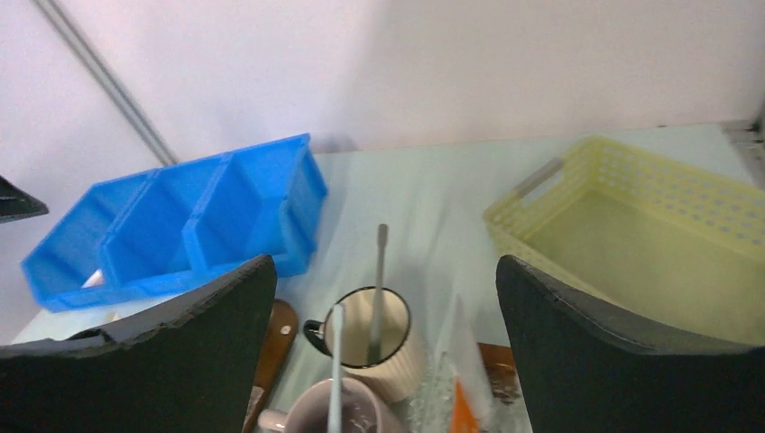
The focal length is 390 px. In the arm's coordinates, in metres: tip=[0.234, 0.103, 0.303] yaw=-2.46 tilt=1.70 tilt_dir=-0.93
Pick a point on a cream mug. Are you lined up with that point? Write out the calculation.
Cream mug: at (391, 376)
Going straight down, the gripper lands at: (454, 410)
Gap right in the picture ≈ -0.064 m
Gap up in the picture ≈ 0.066 m
Picture right, in the arm's axes = (cos(yaw), sin(yaw)) = (cos(-2.46), sin(-2.46)) = (-0.777, -0.630)
Picture up, in the arm's axes = (-sin(yaw), cos(yaw)) = (0.630, -0.777)
Move = gap right × picture right + gap up × picture up = -0.064 × (-0.777, -0.630) + 0.066 × (0.630, -0.777) = (0.091, -0.011) m
New position = tip + move = (0.234, 0.103) + (0.091, -0.011) = (0.325, 0.092) m
Distance to move = √(0.091² + (-0.011)²) = 0.092 m
Lined up (within 0.02 m)? 0.092 ≥ 0.02, so no
